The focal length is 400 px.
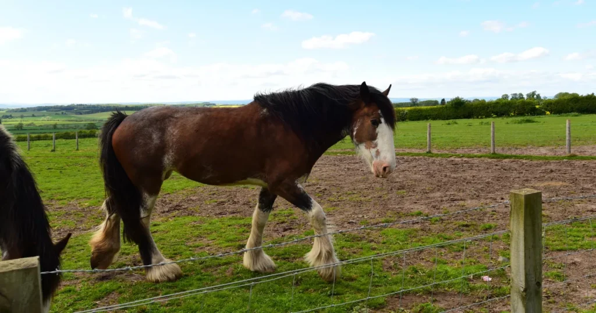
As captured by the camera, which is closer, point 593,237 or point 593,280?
point 593,280

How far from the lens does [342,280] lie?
4309 millimetres

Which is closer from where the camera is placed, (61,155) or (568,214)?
(568,214)

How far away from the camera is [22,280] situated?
4.80 feet

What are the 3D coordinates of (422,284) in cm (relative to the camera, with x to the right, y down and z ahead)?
(128, 132, 416)

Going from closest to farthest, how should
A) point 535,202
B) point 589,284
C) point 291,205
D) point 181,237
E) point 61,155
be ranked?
point 535,202 < point 589,284 < point 181,237 < point 291,205 < point 61,155

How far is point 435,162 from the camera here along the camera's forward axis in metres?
13.4

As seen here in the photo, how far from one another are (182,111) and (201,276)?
1931 mm

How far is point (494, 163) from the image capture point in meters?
12.5

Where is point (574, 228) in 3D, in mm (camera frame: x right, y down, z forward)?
(3927, 1020, 5715)

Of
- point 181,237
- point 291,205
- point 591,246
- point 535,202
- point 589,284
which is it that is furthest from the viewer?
point 291,205

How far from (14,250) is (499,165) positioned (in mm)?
12150

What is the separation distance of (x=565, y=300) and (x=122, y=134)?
479cm

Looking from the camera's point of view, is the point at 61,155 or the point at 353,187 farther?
the point at 61,155

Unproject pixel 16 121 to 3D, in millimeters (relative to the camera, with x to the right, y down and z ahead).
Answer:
(-40790, -5104, 58375)

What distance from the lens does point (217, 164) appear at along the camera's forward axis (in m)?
4.54

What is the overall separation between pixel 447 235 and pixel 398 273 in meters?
1.56

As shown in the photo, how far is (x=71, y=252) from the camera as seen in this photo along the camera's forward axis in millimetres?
5566

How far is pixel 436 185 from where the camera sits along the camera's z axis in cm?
936

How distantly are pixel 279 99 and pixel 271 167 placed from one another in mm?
807

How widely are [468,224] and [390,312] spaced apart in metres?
3.15

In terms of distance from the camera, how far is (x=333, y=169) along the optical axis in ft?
41.9

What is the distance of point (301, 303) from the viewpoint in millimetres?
3789
